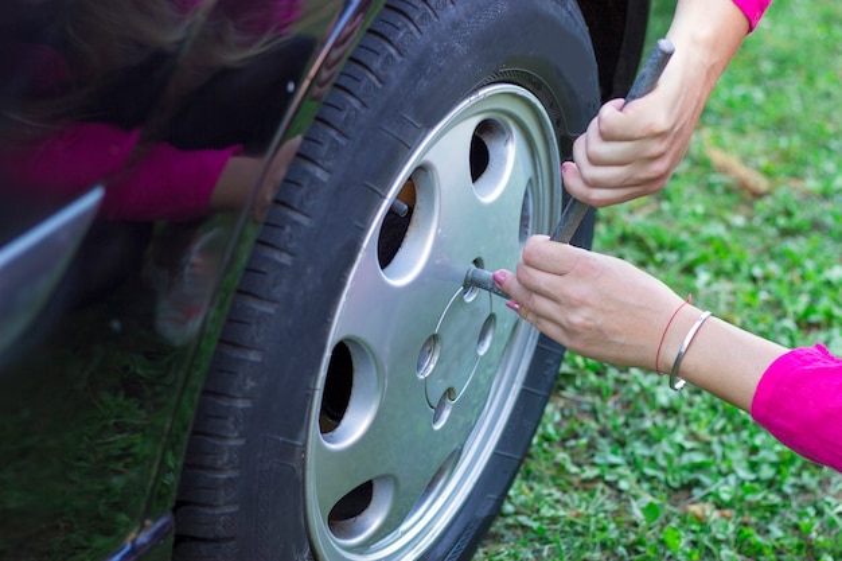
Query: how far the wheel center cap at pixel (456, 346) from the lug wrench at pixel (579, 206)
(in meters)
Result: 0.2 meters
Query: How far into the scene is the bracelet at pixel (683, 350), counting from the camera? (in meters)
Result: 1.3 meters
